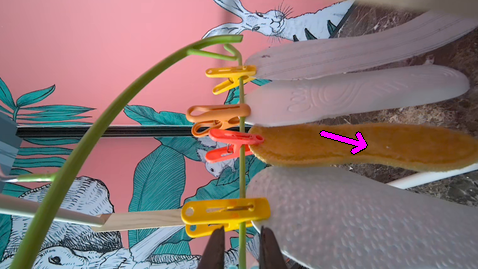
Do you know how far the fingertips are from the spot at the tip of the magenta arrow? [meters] 0.137
